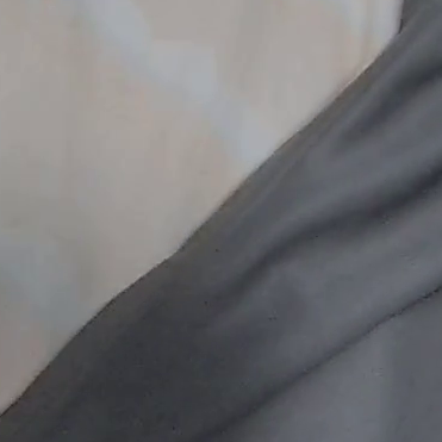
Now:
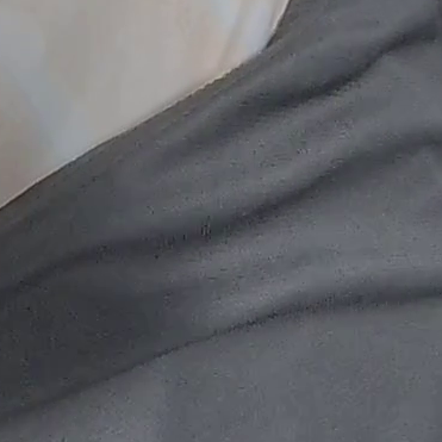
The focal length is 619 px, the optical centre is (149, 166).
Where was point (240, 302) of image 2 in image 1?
[433, 266]
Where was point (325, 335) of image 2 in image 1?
out of view
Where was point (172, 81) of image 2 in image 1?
[325, 80]
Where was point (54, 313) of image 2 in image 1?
[278, 301]
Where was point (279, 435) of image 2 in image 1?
out of view
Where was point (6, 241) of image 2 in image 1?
[224, 241]
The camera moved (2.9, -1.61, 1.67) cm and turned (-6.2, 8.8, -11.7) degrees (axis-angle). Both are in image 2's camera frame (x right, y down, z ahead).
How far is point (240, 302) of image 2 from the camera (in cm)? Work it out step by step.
In image 1: (433, 266)
Lens distortion: too large to triangulate
Depth by eye ≈ 19.4 cm
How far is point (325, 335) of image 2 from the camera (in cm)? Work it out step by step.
In image 1: out of view, so can't triangulate
Depth by eye ≈ 21.5 cm
